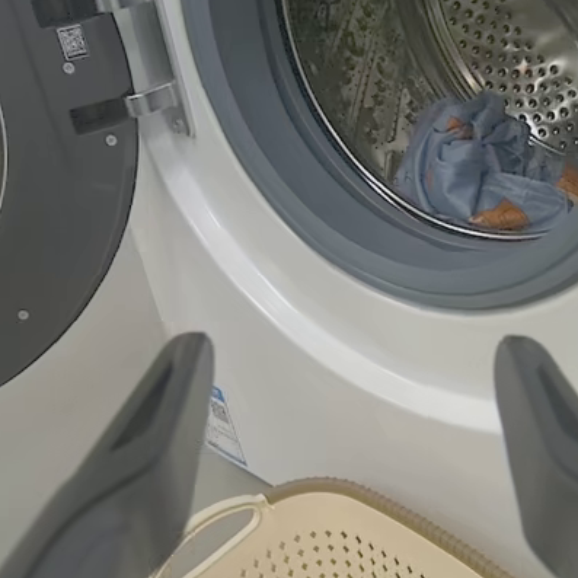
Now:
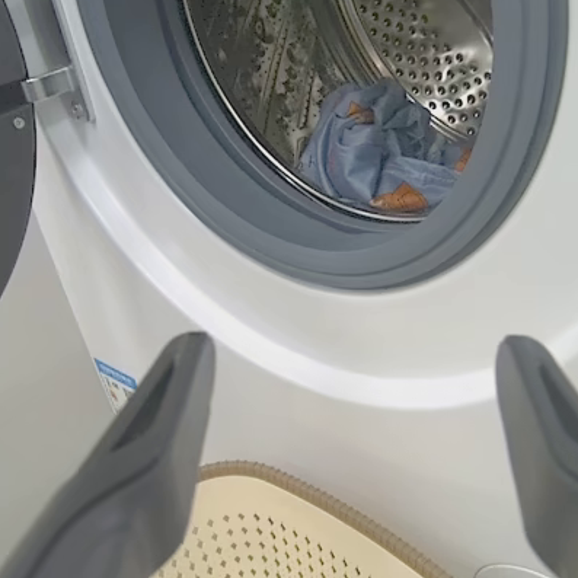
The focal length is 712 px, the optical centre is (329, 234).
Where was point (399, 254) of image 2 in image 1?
[508, 274]
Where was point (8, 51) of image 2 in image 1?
[107, 69]
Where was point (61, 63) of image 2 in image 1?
[165, 78]
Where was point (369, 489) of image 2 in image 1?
[463, 513]
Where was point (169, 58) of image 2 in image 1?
[269, 73]
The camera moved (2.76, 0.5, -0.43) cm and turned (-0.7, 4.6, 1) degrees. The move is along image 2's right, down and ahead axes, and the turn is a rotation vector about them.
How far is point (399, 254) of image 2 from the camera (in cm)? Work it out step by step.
Match in image 1: (508, 274)
Lens distortion: small
Without the rotation = (508, 274) rotated by (0.7, -4.6, -1) degrees = (449, 262)
Parallax in x = 449 − 399 = 50 px
Pixels from centre = 449 − 329 = 120 px
Depth = (focal length × move right − pixels from centre × move ahead) / parallax = (712 × 2.76 − 120 × (-0.43)) / 50 = (1965.12 − (-51.6)) / 50 = 2016.72 / 50 = 40.3 cm
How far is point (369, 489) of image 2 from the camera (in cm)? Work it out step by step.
Match in image 1: (463, 513)
Lens distortion: small
Without the rotation = (463, 513) rotated by (0.7, -4.6, -1) degrees = (409, 498)
Parallax in x = 409 − 369 = 40 px
Pixels from centre = 409 − 329 = 80 px
Depth = (focal length × move right − pixels from centre × move ahead) / parallax = (712 × 2.76 − 80 × (-0.43)) / 40 = (1965.12 − (-34.4)) / 40 = 1999.52 / 40 = 50.0 cm
